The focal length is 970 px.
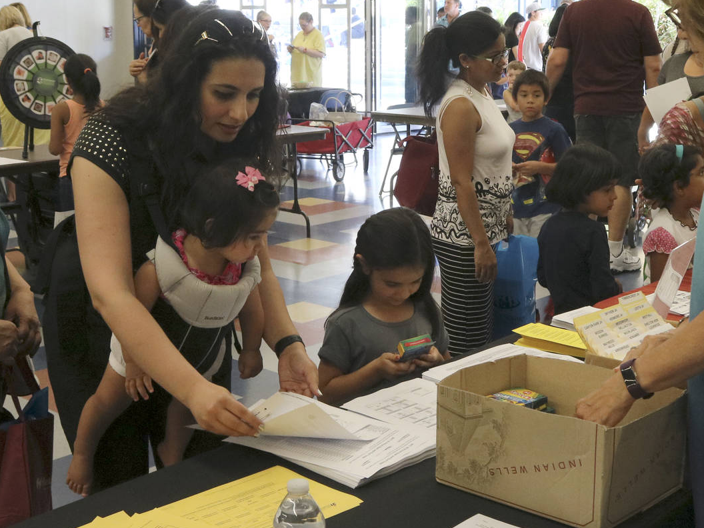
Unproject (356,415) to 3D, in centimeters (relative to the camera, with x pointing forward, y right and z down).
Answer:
(192, 1, 29)

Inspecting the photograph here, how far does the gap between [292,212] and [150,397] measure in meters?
6.31

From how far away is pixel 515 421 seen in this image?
1.50m

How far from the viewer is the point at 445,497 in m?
1.61

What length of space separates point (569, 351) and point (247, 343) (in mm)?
736

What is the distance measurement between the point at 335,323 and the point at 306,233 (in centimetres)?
498

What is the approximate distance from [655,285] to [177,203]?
1.75 meters

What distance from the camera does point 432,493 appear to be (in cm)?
163

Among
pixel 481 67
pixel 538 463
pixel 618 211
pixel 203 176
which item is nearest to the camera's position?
pixel 538 463

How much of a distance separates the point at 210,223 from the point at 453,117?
1563 millimetres

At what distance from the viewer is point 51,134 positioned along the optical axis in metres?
5.99

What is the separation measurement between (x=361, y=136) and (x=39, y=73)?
16.5 feet

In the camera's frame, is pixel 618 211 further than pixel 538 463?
Yes

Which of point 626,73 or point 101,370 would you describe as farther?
point 626,73

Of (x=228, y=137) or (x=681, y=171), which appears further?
(x=681, y=171)

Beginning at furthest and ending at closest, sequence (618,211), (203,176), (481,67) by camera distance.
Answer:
1. (618,211)
2. (481,67)
3. (203,176)

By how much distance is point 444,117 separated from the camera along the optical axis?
3181mm

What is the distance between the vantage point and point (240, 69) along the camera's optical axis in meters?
1.79

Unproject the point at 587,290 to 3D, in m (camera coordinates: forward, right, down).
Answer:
(3.37, 0.82, 0.09)

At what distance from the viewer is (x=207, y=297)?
1.83 m

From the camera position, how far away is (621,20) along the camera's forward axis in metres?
5.15

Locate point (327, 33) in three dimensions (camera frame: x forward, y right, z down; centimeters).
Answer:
(1413, -36, -337)

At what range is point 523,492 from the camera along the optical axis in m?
1.54
